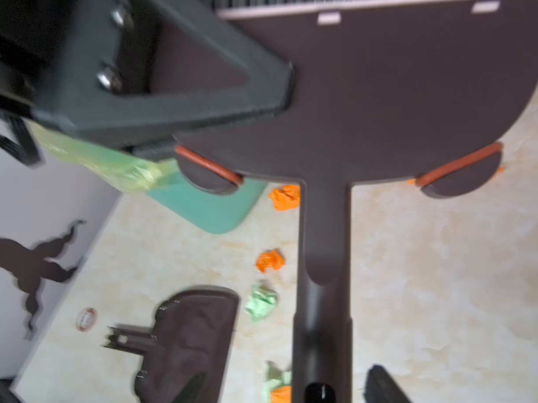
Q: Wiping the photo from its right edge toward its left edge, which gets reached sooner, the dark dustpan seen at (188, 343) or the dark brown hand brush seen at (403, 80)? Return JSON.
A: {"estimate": "the dark brown hand brush"}
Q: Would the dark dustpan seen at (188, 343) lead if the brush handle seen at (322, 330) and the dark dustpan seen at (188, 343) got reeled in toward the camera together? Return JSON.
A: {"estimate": "no"}
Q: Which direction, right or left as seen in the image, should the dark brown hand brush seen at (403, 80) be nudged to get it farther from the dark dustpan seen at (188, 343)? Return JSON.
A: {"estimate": "right"}
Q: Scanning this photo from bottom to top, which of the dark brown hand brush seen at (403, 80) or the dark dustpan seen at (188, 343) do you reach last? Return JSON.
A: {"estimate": "the dark brown hand brush"}
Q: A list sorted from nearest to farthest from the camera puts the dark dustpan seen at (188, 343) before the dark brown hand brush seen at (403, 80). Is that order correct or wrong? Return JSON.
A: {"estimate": "wrong"}
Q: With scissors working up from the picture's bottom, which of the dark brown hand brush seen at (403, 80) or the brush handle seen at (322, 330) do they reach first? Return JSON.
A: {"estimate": "the brush handle"}
